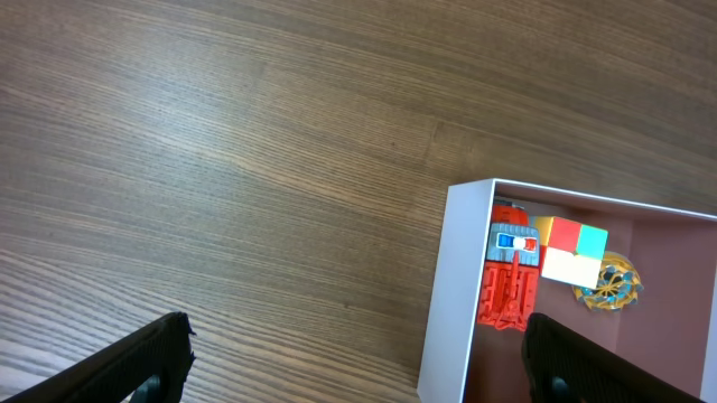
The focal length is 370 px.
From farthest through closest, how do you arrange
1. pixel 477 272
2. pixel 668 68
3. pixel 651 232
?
pixel 668 68 > pixel 651 232 > pixel 477 272

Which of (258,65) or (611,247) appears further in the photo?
(611,247)

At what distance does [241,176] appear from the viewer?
31.8 centimetres

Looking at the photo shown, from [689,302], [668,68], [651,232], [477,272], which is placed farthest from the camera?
[668,68]

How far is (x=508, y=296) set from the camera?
26.4cm

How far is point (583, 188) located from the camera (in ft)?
1.138

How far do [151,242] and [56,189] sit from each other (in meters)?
0.091

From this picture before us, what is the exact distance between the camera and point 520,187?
0.250m

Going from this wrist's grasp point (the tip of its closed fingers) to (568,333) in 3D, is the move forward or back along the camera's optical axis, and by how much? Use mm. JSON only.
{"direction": "back", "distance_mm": 17}

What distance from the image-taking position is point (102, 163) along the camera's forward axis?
309mm

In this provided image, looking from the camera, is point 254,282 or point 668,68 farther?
point 668,68

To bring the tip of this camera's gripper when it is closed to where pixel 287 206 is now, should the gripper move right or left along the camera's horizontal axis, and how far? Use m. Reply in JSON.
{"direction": "left", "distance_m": 0.063}

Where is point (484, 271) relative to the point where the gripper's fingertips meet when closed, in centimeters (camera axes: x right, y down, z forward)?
(9.2, 1.6, 16.8)

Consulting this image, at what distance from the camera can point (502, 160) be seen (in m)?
0.340

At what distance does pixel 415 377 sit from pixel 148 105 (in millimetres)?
337

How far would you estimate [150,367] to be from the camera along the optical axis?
0.255ft

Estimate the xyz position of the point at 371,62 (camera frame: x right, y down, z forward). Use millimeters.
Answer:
(11, -128, 331)

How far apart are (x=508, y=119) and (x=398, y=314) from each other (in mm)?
208

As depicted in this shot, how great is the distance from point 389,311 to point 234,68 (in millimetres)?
257

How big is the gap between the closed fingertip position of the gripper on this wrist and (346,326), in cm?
24.1

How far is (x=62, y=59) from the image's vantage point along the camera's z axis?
0.309m

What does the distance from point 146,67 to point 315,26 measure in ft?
0.501

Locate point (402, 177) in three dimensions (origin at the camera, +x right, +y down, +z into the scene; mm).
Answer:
(39, -23, 331)

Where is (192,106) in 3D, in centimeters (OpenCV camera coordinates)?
(-14.7, -8.4, 31.7)

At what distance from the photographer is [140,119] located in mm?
313

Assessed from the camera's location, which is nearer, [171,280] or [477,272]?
[477,272]

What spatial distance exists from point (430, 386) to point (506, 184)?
178 mm
